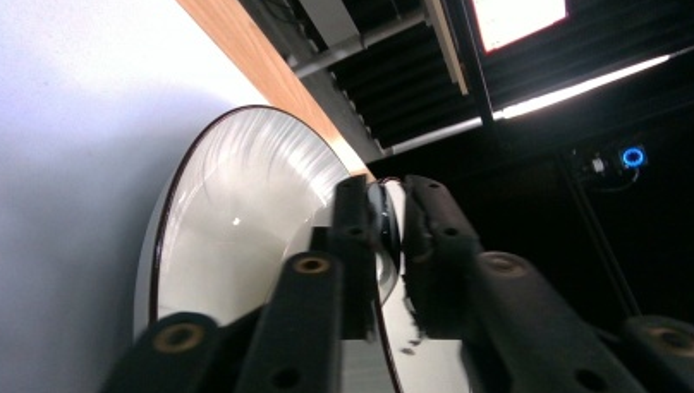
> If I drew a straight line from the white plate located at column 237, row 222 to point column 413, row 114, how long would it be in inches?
98.1 inches
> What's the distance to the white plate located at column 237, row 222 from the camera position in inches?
6.3 inches
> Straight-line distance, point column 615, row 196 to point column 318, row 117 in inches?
52.2 inches
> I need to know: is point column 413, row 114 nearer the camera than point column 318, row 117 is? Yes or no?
no
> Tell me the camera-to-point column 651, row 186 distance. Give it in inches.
49.3 inches
